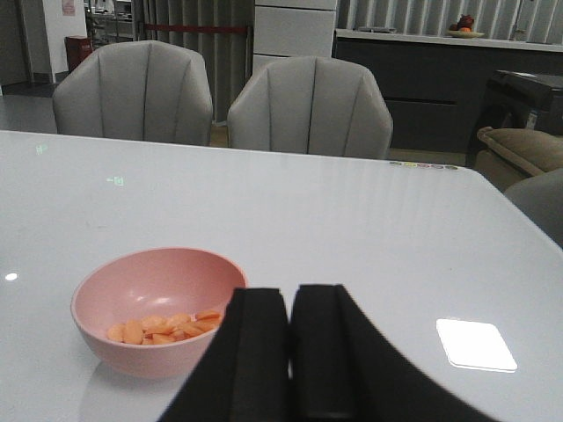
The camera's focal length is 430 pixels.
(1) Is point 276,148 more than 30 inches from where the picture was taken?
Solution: yes
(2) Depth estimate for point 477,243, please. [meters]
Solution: approximately 0.594 meters
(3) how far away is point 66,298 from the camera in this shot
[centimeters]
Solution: approximately 43.0 centimeters
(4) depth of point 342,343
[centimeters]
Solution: approximately 9.3 centimeters
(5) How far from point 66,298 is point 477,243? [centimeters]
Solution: approximately 50.8 centimeters
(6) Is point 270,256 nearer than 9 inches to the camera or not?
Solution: no
